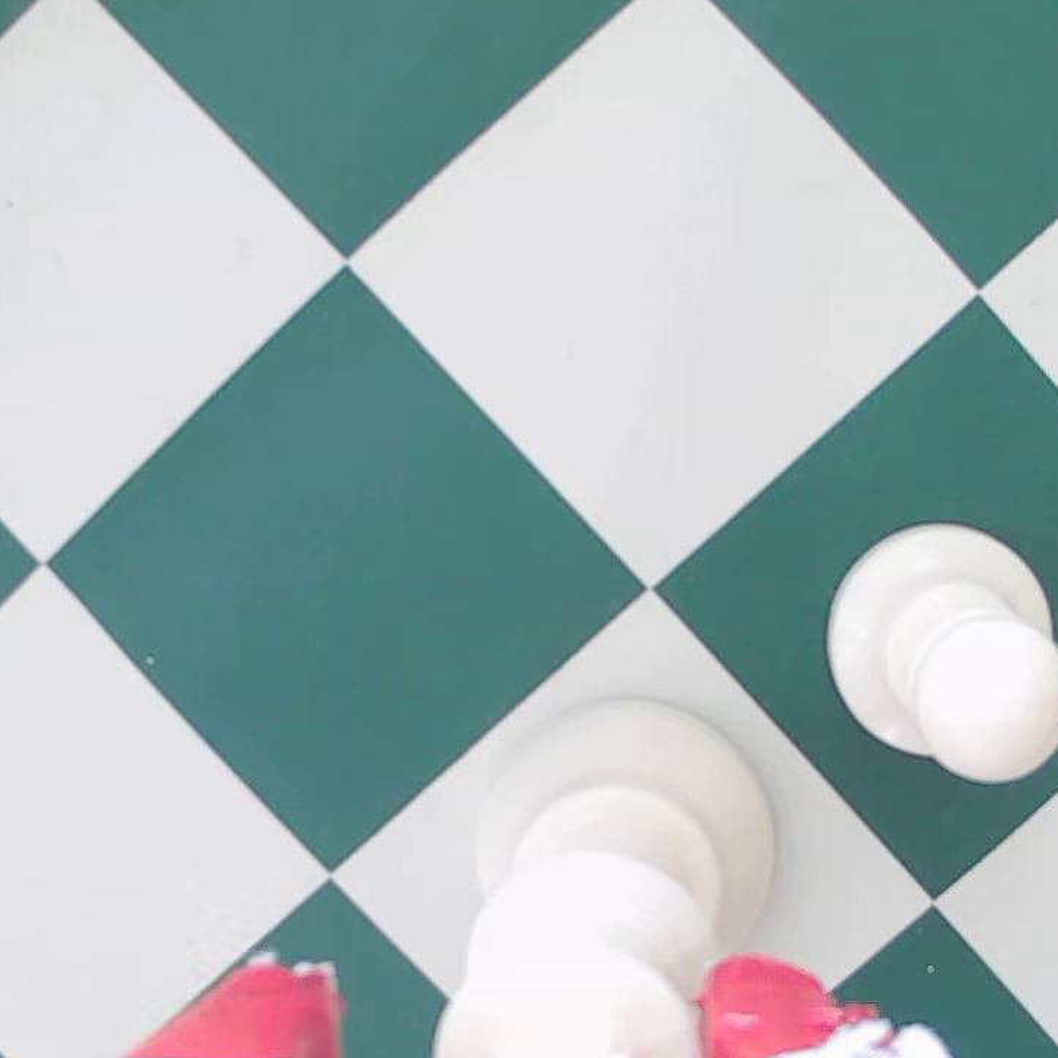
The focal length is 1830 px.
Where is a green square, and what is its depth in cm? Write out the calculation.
Pixel: (337, 570)
Endpoints: (194, 416), (486, 728)
Span in pixels = √((486 − 194)² + (728 − 416)²) = 427 px
Actual span ≈ 3.7 cm
Distance from the camera = focal length × actual span / span in pixels = 1830 × 3.7 / 427 = 15.9 cm
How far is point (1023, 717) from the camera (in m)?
0.12
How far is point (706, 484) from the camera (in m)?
0.15
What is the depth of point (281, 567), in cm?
15.5
